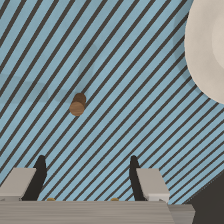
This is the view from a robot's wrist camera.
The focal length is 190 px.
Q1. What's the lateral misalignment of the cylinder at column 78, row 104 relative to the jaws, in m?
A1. 0.019 m to the left.

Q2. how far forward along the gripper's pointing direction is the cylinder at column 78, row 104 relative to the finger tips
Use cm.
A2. About 11.5 cm.

